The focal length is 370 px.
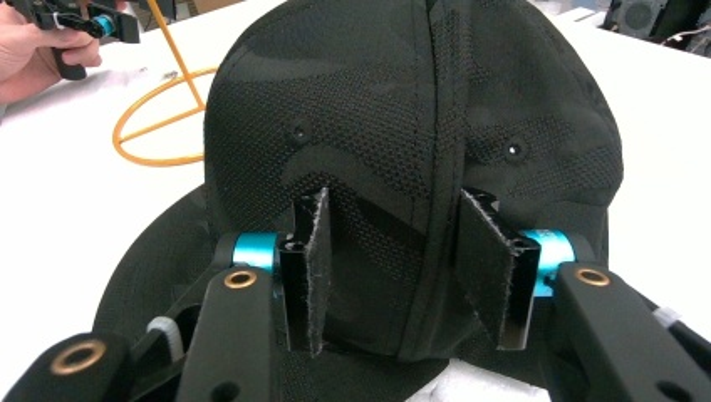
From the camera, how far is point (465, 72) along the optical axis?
3.77 inches

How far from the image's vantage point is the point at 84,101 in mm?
378

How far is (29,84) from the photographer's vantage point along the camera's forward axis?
1.260ft

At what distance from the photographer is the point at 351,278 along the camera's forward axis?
0.357ft

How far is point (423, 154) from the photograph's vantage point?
102 mm

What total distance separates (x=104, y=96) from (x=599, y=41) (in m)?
0.484

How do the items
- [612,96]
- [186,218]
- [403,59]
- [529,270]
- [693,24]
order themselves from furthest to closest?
[693,24] > [612,96] > [186,218] > [403,59] > [529,270]

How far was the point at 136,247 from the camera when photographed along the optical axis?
19.8cm

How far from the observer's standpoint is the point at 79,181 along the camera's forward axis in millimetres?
274

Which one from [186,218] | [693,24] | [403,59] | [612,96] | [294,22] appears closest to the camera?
[403,59]

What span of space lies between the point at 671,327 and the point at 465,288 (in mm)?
40

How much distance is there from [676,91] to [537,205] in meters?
0.247

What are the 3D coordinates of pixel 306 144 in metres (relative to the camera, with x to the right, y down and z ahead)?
(-0.013, -0.015, 0.098)

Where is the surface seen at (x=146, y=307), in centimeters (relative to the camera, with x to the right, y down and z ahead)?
(-9.8, 5.0, 17.1)

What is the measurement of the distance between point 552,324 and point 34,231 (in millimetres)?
303

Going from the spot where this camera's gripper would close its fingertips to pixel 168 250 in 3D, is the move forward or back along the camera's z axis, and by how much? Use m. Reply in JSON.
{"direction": "forward", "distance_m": 0.081}

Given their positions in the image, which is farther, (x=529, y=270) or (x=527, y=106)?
(x=527, y=106)

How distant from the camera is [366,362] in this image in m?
0.143

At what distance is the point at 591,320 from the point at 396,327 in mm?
81

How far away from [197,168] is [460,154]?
22.0 cm

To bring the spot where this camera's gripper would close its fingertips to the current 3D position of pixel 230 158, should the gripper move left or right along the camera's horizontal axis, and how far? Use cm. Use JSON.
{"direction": "left", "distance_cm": 4.9}

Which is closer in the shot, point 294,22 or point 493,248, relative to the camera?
point 493,248

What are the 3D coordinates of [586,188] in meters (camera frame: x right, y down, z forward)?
(0.062, -0.003, 0.098)

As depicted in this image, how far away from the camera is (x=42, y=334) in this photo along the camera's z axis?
0.182 metres

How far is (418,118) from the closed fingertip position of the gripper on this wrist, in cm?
3.4

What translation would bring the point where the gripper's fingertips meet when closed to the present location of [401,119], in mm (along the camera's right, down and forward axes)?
(6, -32, 1)

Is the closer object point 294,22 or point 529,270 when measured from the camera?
point 529,270
